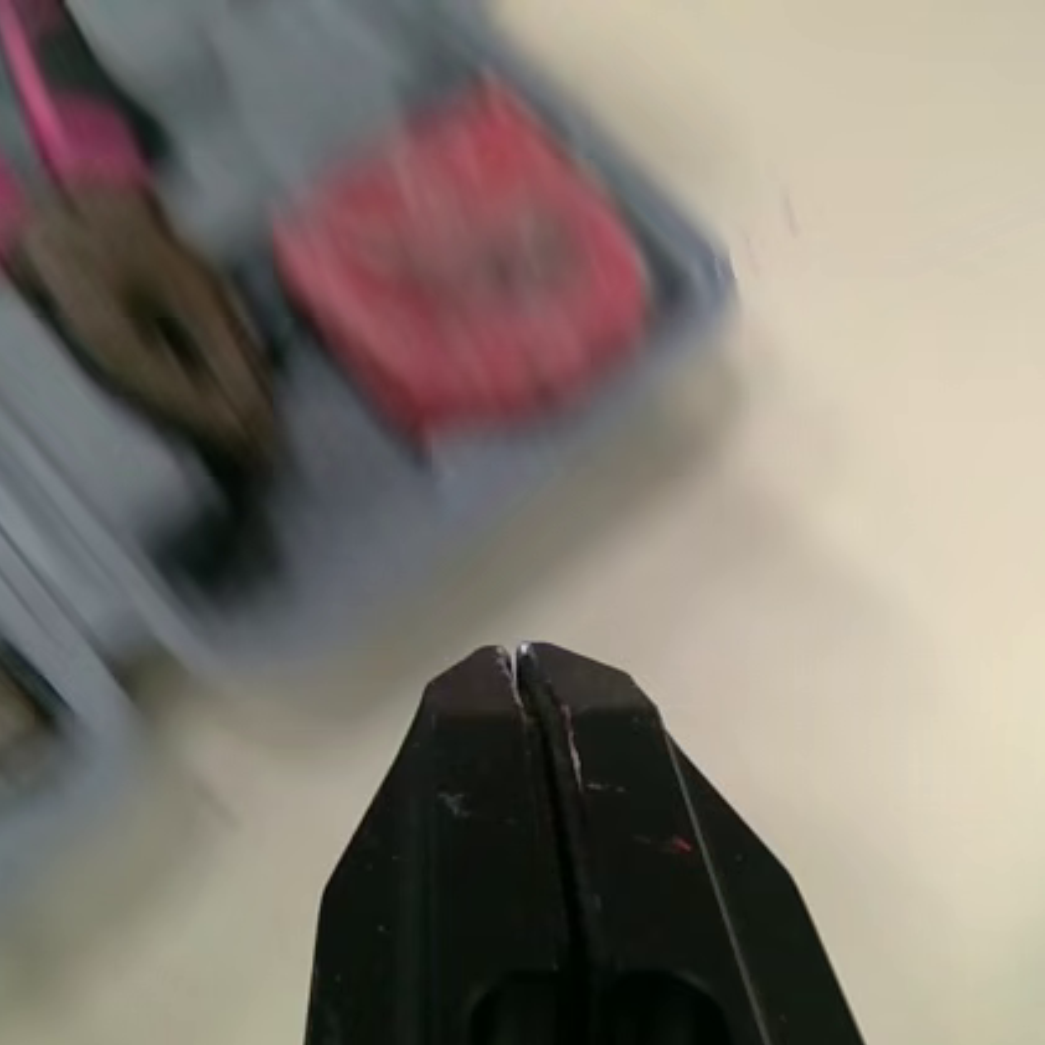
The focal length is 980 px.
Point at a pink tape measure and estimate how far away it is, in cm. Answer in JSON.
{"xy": [467, 271], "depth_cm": 14.9}
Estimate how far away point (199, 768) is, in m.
0.134
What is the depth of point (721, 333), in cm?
15.7
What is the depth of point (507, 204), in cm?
15.3
